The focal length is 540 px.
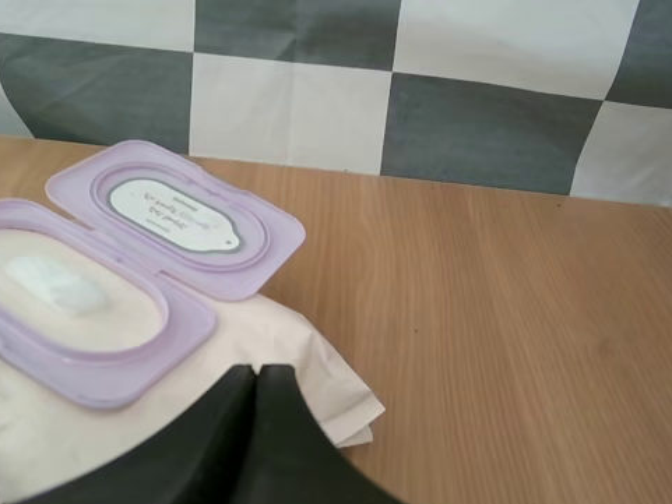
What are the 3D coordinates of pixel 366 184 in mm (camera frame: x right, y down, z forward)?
(24, -52, 422)

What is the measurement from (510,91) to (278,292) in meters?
0.235

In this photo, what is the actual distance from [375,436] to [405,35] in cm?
28.6

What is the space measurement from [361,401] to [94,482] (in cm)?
16.0

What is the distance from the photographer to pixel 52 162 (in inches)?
15.92

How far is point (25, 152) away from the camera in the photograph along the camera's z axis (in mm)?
411

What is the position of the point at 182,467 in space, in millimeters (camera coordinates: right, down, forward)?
(-20, 27, 69)

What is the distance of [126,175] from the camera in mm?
257

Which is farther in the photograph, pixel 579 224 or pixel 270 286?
pixel 579 224

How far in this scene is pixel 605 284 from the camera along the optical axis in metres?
0.349

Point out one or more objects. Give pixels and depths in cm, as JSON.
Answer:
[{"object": "white label", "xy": [172, 218], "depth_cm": 24.4}, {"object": "white wipe", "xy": [55, 284], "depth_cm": 18.8}]

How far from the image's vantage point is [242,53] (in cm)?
40.9

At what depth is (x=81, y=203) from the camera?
233 millimetres

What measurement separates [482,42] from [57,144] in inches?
13.31

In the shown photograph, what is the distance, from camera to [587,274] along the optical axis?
0.356 meters

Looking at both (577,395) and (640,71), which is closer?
(577,395)

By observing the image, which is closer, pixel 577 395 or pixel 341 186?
pixel 577 395

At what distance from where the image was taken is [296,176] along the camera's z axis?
42.3 cm
